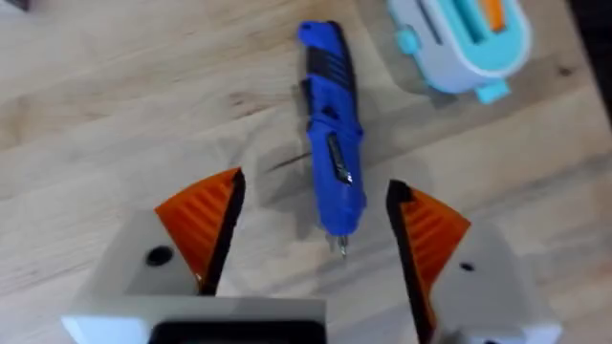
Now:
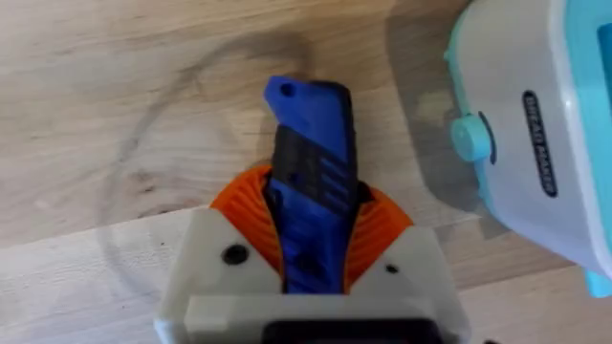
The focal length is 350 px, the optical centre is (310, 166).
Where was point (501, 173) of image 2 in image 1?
[425, 52]
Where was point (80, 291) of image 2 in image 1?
[205, 167]
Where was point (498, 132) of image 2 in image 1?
[417, 29]
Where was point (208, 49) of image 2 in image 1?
[264, 22]
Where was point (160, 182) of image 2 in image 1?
[245, 98]
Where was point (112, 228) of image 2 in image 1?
[221, 127]
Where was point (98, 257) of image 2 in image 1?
[214, 145]
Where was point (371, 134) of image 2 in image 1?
[358, 56]
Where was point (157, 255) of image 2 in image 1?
[247, 140]
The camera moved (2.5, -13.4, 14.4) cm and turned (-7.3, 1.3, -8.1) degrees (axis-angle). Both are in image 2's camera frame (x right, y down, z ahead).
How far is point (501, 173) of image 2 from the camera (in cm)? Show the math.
Match in image 1: (425, 52)
Lens distortion: small
Without the rotation = (425, 52) rotated by (7.3, -1.3, 8.1) degrees = (440, 19)
Shift in y = 19 - 173 = -154 px
Pixels from centre = 19 - 166 = -147 px
Depth = (focal length * move down - pixels from centre * move ahead) / shift = (350 * (-13.4) - (-147) * 14.4) / (-154) = (-4690 - (-2116.8)) / (-154) = -2573.2 / (-154) = 16.7 cm
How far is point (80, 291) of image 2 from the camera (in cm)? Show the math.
Match in image 1: (205, 167)
Lens distortion: small
Without the rotation = (205, 167) rotated by (7.3, -1.3, 8.1) degrees = (199, 106)
Shift in y = 106 - 291 = -185 px
Pixels from centre = 106 - 166 = -60 px
Depth = (focal length * move down - pixels from centre * move ahead) / shift = (350 * (-13.4) - (-60) * 14.4) / (-185) = (-4690 - (-864)) / (-185) = -3826 / (-185) = 20.7 cm
